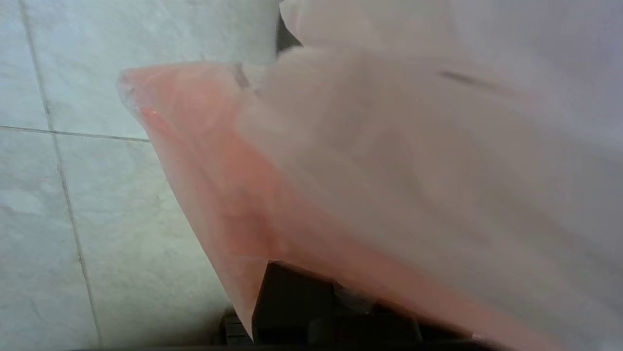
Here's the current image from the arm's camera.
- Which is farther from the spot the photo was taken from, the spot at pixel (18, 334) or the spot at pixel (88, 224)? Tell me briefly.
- the spot at pixel (18, 334)
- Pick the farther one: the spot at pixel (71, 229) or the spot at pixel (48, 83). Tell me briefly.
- Probably the spot at pixel (71, 229).
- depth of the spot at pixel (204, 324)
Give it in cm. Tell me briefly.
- The spot at pixel (204, 324) sits about 50.3 centimetres away.
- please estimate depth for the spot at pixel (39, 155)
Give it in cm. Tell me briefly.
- I'd say 31.9 centimetres.
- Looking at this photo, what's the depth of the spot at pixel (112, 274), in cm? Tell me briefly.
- Estimated at 41.5 centimetres.
